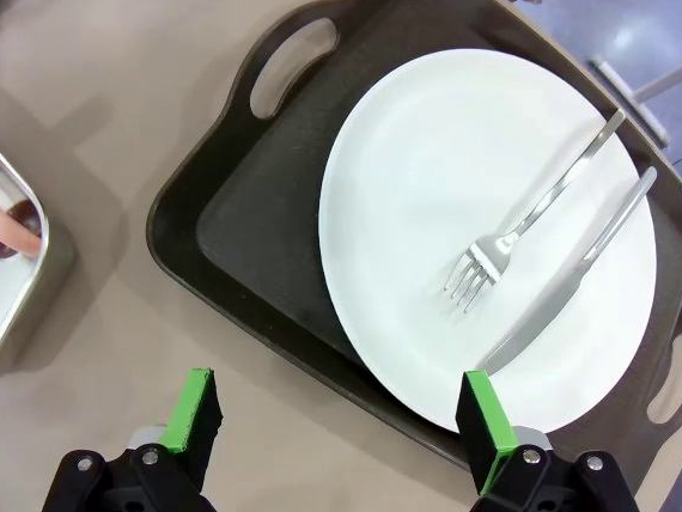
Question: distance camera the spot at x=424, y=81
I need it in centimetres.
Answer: 25.6 centimetres.

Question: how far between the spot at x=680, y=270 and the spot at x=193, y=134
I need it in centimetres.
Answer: 41.1 centimetres.

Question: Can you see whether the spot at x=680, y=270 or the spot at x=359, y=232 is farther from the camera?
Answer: The spot at x=680, y=270.

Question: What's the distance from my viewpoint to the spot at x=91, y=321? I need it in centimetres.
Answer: 22.9 centimetres.

